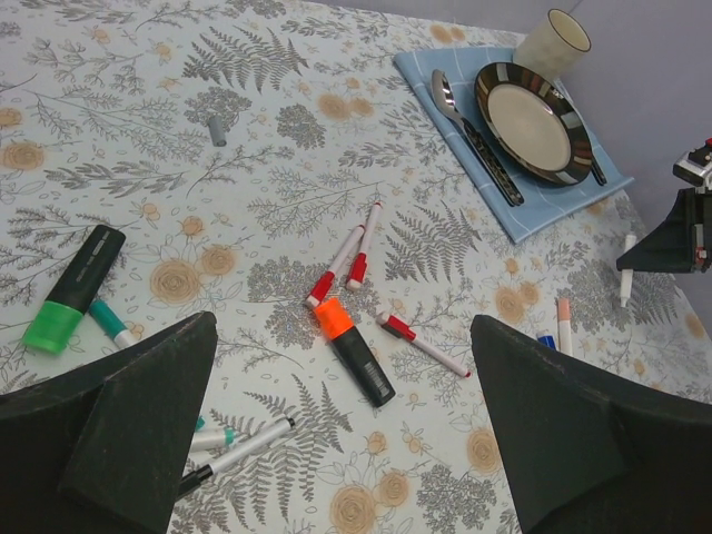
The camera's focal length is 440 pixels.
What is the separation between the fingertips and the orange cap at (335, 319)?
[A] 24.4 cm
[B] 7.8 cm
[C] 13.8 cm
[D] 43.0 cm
A
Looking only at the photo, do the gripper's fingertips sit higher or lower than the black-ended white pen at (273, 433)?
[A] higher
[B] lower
A
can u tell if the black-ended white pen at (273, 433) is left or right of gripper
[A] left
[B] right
A
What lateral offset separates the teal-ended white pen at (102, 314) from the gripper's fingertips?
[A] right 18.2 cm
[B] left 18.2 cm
B
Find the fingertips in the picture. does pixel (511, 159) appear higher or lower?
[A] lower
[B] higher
B
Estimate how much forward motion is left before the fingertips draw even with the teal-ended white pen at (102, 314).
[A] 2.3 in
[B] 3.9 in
B
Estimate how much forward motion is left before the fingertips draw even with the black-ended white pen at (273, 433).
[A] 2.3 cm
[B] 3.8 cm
B
